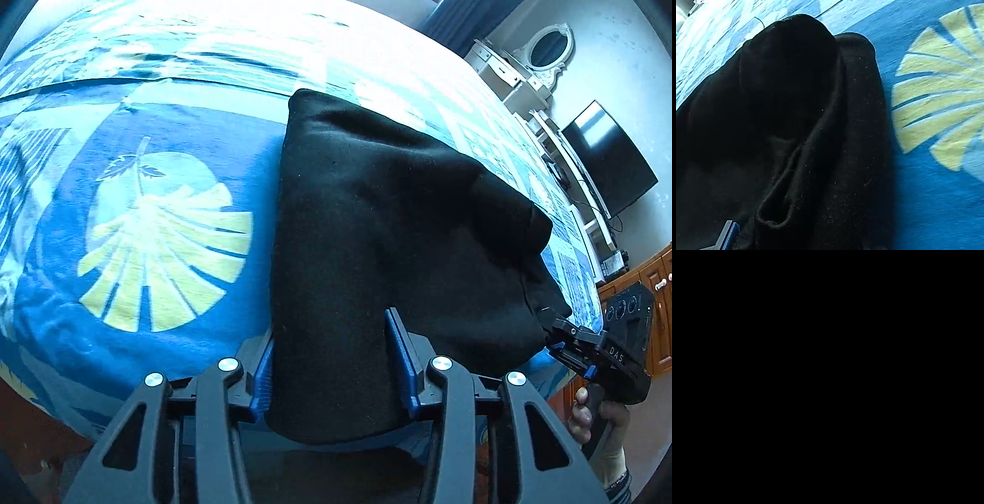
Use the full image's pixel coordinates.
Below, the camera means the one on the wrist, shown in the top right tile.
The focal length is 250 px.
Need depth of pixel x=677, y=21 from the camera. I'd estimate 1490 mm.
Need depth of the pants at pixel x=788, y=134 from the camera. I'd estimate 144 mm.
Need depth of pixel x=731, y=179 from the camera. I'd estimate 165 mm.
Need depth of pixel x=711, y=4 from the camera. I'd estimate 1092 mm.
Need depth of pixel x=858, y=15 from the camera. I'd estimate 219 mm.
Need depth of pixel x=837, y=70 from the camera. I'd estimate 137 mm.
